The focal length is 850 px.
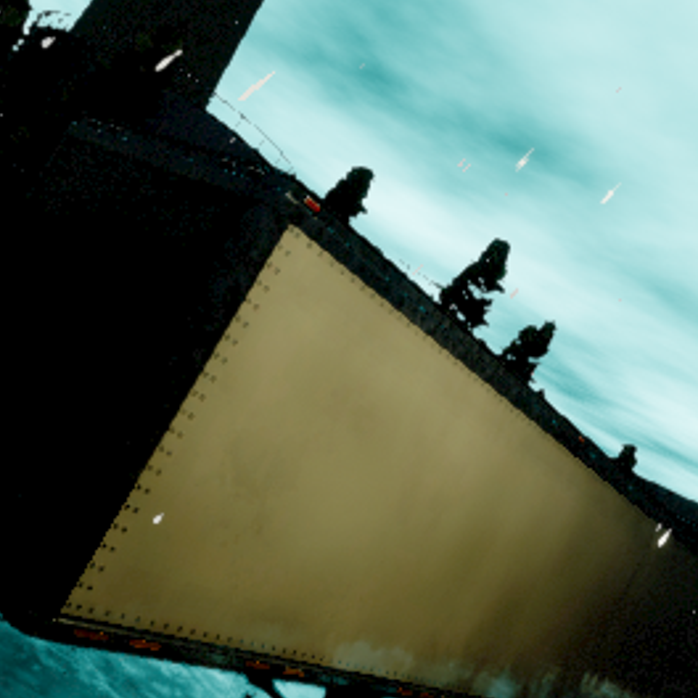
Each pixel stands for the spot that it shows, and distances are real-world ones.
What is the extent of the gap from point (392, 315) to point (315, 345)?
691 millimetres

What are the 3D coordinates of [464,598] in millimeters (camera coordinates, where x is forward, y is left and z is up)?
(7750, -1021, -2209)

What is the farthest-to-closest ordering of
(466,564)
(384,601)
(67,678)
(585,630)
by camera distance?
(585,630) → (466,564) → (384,601) → (67,678)

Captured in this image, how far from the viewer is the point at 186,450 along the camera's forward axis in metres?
4.89

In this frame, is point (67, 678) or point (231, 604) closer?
point (231, 604)

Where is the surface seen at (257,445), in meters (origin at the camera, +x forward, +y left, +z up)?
(5.28, 0.57, -0.59)

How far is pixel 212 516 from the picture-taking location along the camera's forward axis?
17.1ft

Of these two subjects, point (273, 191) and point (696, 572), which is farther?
point (696, 572)

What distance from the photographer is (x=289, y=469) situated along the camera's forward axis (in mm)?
5552

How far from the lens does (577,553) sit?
9.16 metres

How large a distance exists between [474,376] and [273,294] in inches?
91.5

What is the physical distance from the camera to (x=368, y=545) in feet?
21.2

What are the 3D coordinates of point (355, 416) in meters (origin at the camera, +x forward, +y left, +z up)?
(5.84, -0.04, -0.45)

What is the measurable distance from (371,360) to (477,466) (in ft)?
6.24

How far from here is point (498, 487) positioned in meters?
7.53

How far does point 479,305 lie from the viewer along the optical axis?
58.2 meters

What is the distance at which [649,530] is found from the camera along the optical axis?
10.4 metres

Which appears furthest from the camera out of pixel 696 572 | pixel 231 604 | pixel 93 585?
pixel 696 572

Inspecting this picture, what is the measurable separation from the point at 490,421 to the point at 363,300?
212 centimetres

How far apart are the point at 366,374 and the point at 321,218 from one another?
4.03 feet

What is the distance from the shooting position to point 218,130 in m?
46.3

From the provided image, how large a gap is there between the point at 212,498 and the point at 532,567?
442cm

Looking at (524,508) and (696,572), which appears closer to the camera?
(524,508)
